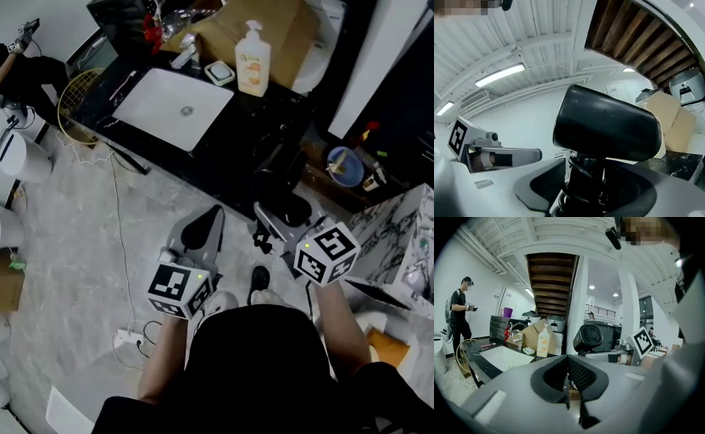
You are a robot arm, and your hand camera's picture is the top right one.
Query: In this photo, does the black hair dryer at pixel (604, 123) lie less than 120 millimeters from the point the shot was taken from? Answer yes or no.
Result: Yes.
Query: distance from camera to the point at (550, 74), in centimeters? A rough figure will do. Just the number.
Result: 277
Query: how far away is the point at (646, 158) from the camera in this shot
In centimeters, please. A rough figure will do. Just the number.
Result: 6
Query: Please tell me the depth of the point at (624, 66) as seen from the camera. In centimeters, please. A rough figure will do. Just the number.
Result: 266
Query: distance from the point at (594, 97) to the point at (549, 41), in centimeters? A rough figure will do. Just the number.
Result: 198
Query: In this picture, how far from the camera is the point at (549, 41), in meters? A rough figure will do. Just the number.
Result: 1.53
